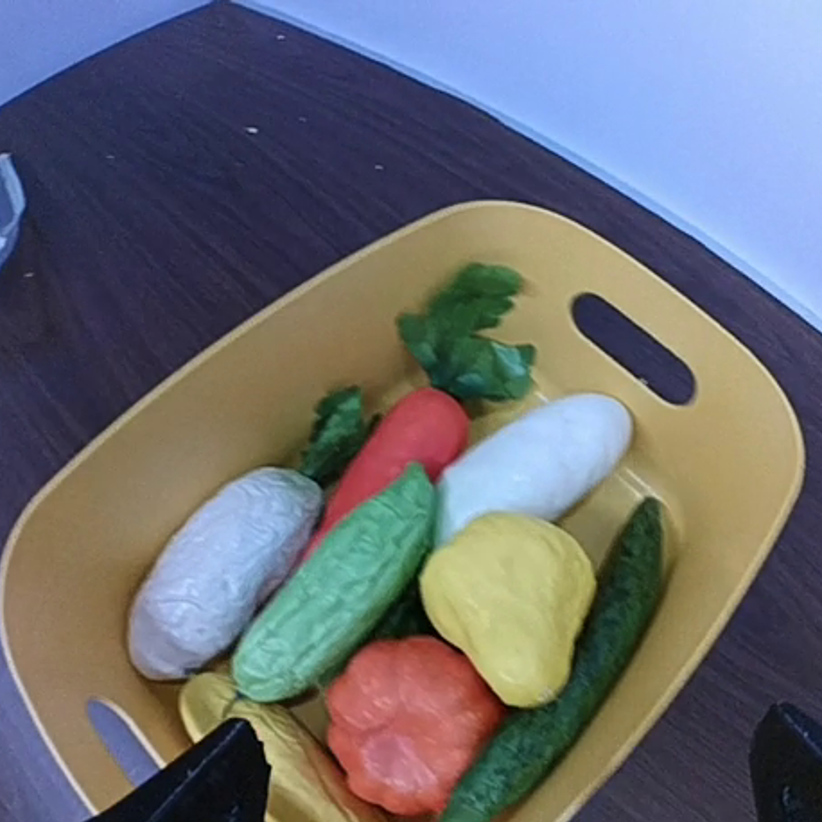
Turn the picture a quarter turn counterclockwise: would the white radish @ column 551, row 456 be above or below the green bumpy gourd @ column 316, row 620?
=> Above
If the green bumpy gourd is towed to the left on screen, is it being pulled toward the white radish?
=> No
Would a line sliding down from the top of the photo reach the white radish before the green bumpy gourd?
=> Yes
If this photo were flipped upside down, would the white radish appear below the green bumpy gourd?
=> Yes
